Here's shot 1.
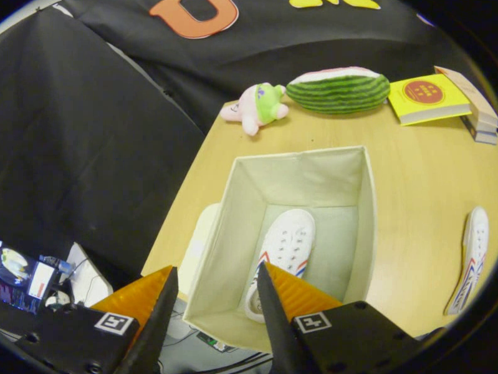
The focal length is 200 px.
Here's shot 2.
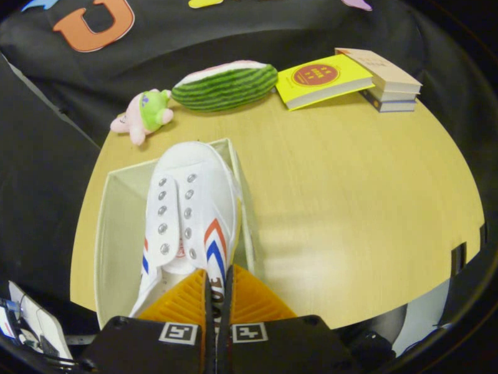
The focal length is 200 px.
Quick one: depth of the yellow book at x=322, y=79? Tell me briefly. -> Around 46.5 cm.
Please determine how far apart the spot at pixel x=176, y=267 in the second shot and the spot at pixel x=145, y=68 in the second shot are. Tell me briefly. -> 83.8 cm or so.
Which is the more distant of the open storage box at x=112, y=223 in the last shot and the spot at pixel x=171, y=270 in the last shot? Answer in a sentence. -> The open storage box at x=112, y=223 in the last shot is more distant.
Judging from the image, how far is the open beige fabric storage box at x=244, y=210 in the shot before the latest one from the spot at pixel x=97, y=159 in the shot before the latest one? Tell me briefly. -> Estimated: 82.5 cm.
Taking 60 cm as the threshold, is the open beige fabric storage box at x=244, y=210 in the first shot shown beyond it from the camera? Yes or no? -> No
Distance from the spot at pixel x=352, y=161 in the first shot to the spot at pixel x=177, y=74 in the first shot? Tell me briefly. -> Straight line: 93.3 cm.
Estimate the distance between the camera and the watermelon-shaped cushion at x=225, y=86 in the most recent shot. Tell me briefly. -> About 46.2 cm from the camera.
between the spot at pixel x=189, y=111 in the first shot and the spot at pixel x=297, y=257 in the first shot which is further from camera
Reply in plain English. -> The spot at pixel x=189, y=111 in the first shot, I'd say.
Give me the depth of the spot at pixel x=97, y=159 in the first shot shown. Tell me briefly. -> Roughly 74.9 cm from the viewpoint.
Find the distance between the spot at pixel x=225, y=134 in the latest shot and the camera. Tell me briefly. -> 50.7 cm.
